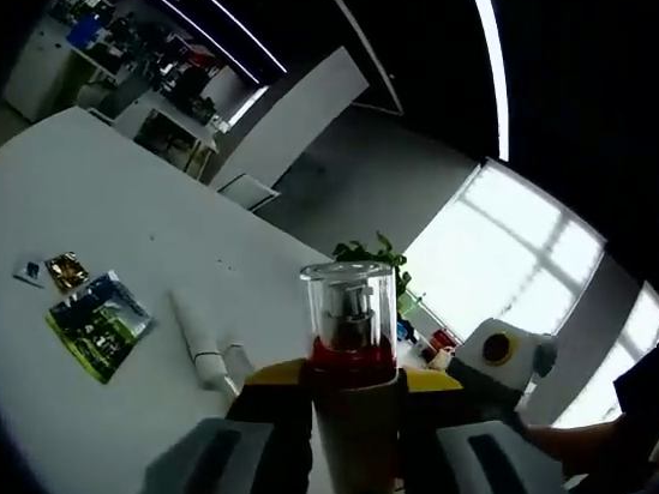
Q: Is the white tube at x=199, y=348 less than 0.1 meters out from the lens? Answer yes or no.
A: No
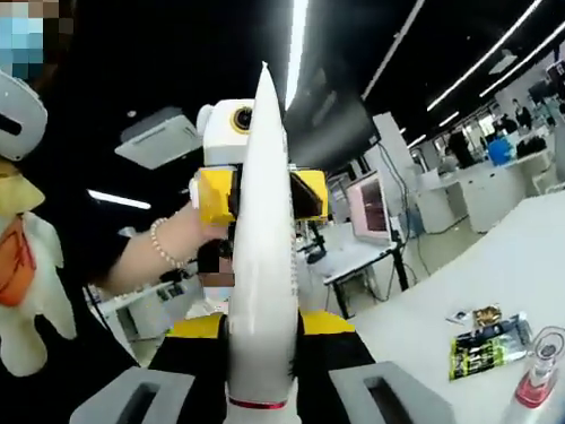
Q: Is the spot at pixel x=419, y=364 less than 0.6 meters out from the lens? Answer yes or no.
A: Yes
